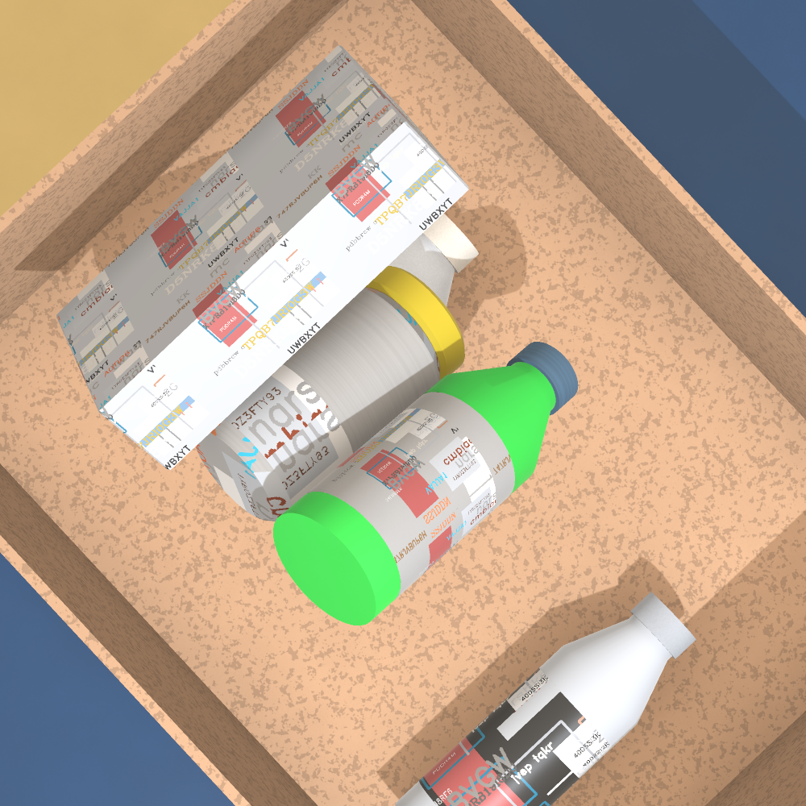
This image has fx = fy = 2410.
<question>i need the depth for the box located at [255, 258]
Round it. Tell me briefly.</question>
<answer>Roughly 38 inches.</answer>
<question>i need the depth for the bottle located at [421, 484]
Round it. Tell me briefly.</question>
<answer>Roughly 38 inches.</answer>
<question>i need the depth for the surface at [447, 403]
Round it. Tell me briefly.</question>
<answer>Roughly 39 inches.</answer>
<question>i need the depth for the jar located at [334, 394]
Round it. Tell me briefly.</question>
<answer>Roughly 39 inches.</answer>
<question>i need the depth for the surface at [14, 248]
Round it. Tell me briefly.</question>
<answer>Roughly 40 inches.</answer>
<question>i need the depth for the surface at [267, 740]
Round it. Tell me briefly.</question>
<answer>Roughly 44 inches.</answer>
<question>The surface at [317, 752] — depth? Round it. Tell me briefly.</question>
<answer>The surface at [317, 752] sits about 44 inches away.</answer>
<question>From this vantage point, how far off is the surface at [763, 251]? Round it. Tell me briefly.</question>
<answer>I'd estimate 45 inches.</answer>
